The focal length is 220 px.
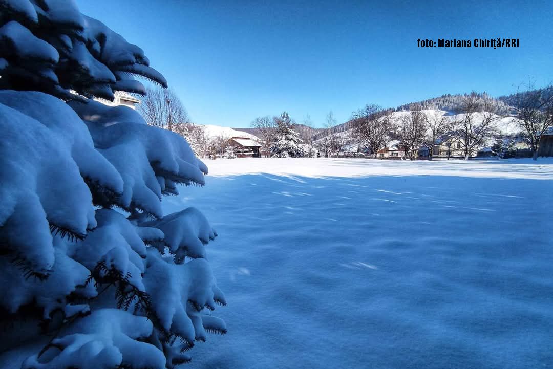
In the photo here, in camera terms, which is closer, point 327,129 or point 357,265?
point 357,265

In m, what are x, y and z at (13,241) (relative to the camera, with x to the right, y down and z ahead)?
(-0.69, 0.15, 0.59)

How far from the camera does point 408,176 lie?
997 centimetres

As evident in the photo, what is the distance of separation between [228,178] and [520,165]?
21009mm

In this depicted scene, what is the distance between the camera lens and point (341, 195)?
6.43 meters

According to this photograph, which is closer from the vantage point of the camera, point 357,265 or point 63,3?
point 63,3

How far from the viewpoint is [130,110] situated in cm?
150

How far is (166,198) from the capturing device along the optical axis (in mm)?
6328

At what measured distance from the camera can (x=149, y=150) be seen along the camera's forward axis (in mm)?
1227

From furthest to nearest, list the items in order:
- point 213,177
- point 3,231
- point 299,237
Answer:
point 213,177, point 299,237, point 3,231

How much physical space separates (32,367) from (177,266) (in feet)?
1.91

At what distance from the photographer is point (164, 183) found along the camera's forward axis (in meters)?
1.38

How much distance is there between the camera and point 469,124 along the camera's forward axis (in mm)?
34375

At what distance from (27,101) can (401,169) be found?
1536cm

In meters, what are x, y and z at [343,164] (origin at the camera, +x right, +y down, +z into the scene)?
(5.30, -1.58, 17.75)

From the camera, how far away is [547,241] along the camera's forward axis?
9.59ft

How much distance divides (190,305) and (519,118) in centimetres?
3758

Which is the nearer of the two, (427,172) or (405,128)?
(427,172)

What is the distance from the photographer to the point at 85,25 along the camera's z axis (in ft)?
4.03

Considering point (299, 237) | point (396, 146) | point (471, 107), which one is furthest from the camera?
point (396, 146)

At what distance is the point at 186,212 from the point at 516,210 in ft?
19.8

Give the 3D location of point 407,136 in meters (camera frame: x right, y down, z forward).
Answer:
(25.64, -9.43, 43.88)

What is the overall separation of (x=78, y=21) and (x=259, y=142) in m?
55.1
